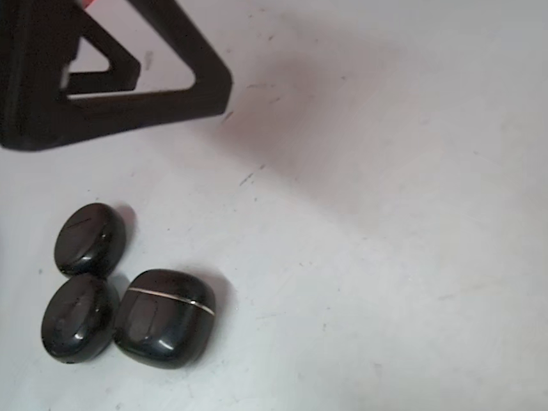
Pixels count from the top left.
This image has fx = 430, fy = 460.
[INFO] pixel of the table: [547, 219]
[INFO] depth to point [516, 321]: 151 millimeters.
